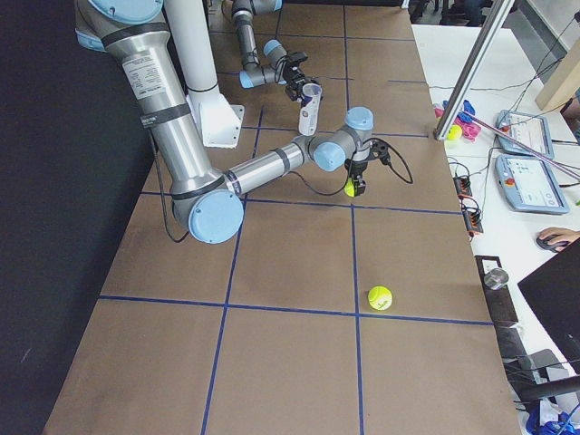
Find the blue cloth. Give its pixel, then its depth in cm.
(468, 109), 170.8 cm
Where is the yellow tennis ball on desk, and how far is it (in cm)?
(455, 132), 155.6 cm
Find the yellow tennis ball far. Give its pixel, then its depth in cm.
(380, 298), 97.8 cm
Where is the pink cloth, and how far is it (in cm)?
(471, 130), 160.4 cm
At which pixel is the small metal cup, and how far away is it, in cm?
(494, 278), 108.4 cm
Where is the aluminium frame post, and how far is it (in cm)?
(456, 101), 127.4 cm
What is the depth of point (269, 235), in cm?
116.6
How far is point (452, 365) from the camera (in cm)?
93.0
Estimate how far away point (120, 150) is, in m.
1.260
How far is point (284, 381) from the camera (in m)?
0.906
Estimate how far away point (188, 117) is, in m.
0.634
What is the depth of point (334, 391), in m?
0.892
